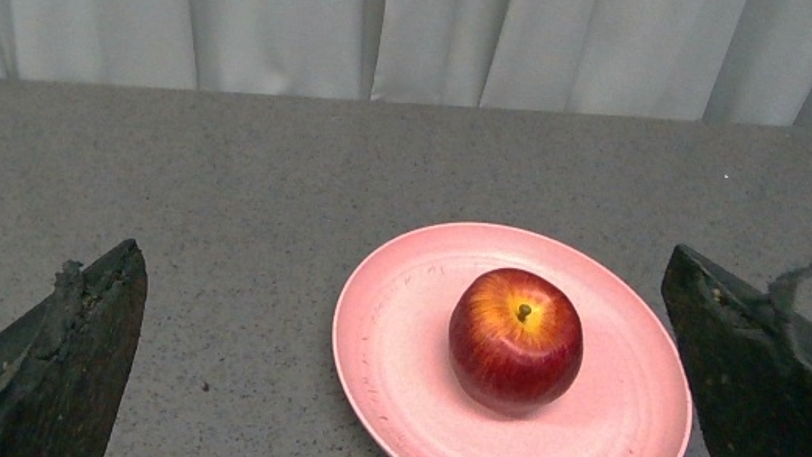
Assuming x increases rightward, does the plate at (600, 448) have a smaller x-coordinate than the image's centre pixel? Return JSON.
Answer: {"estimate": "no"}
From the camera's view, which way would the apple have to be slid to move it away from the gripper, left or right? Return JSON.
Answer: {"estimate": "right"}
To open up the sideways distance to the apple, should the arm shift right or left as seen by the wrist camera? Return JSON.
Answer: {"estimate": "left"}
